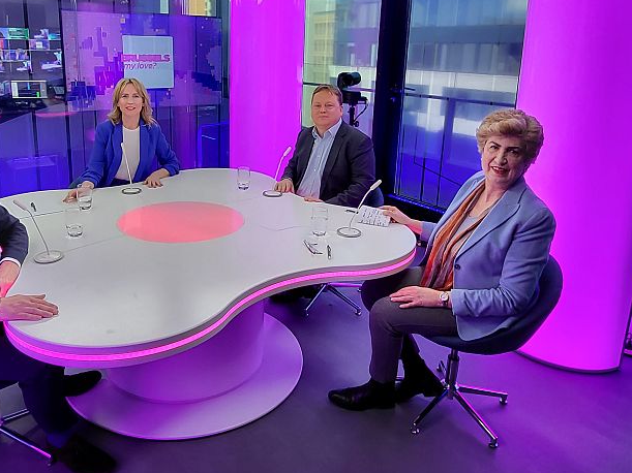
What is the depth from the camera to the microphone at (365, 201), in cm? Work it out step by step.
Edges: (381, 181), (340, 236)
Physical span across the line of sight ≈ 35.5 cm
Apparent span = √((381 − 340)² + (236 − 181)²) = 69 px
Focal length ≈ 530 px
Distance from the camera = focal length × physical span ÷ apparent span = 530 × 35.5 ÷ 69 = 272.7 cm
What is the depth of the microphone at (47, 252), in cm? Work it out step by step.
Edges: (14, 199), (51, 263)
Physical span across the line of sight ≈ 33.6 cm
Apparent span = √((51 − 14)² + (263 − 199)²) = 74 px
Distance from the camera = focal length × physical span ÷ apparent span = 530 × 33.6 ÷ 74 = 240.6 cm
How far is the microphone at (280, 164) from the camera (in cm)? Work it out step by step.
Edges: (293, 146), (268, 196)
Physical span across the line of sight ≈ 37.4 cm
Apparent span = √((293 − 268)² + (196 − 146)²) = 56 px
Distance from the camera = focal length × physical span ÷ apparent span = 530 × 37.4 ÷ 56 = 354.0 cm
